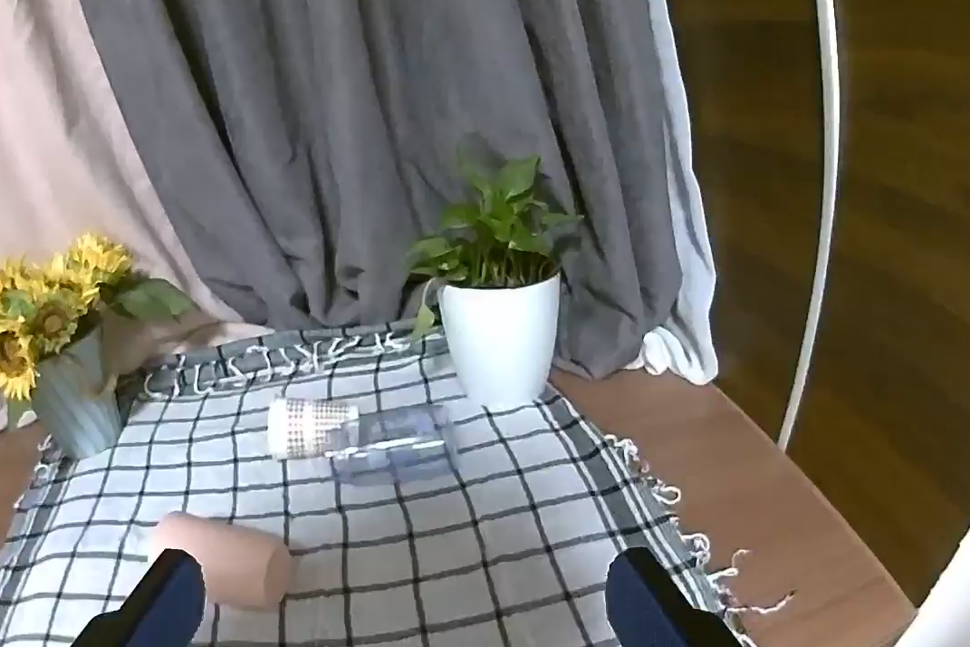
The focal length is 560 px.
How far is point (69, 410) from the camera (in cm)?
61.2
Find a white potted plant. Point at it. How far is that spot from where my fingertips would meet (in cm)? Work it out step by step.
Where the fingertips would meet: pixel (407, 554), depth ≈ 12.9 cm
White potted plant: pixel (488, 259), depth ≈ 58.1 cm
Ahead = object depth − fingertip depth = 58.1 − 12.9 = 45.2 cm
Right of the fingertips ≈ 9.1 cm
Down from the fingertips ≈ -18.8 cm
Straight-line distance = √(ahead² + right² + down²) = √(45.2² + 9.1² + (-18.8)²) = 49.8 cm
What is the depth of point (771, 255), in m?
0.47
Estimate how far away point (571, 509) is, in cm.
48.2
